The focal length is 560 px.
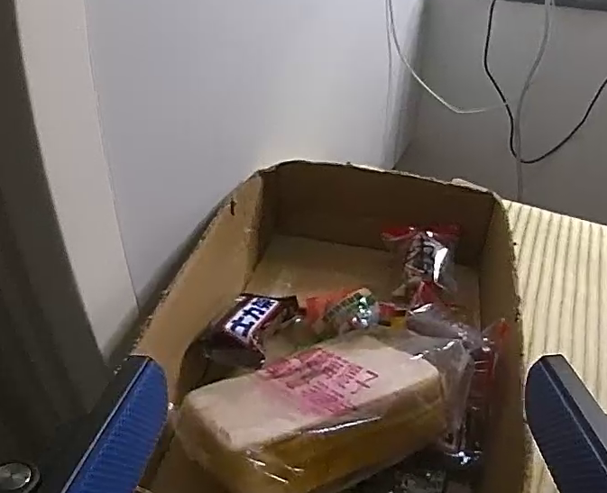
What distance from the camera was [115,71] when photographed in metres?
0.228

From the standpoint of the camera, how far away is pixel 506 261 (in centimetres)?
30.8

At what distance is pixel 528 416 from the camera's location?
0.108 metres

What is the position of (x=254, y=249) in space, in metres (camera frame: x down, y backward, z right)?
(0.002, -0.374, -0.033)

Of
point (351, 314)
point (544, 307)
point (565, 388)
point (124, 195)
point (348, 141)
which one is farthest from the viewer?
point (348, 141)

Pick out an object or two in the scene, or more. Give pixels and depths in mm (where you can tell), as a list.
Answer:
- shallow cardboard box (498,283)
- dark chocolate bar (254,319): 295 mm
- small colourful packet (349,310): 321 mm

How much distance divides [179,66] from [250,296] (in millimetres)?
146

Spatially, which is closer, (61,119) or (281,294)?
(61,119)

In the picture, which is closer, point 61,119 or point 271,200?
point 61,119

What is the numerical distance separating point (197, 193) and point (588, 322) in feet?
0.887

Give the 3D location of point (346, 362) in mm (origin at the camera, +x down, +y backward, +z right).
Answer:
(52, -243, 19)

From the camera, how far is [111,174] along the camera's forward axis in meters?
0.246

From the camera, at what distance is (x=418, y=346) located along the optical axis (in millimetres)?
250

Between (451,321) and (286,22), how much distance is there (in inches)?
9.14

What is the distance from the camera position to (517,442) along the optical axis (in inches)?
8.13

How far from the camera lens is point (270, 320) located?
30.2 cm

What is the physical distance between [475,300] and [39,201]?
0.270 metres

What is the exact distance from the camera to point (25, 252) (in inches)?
9.37
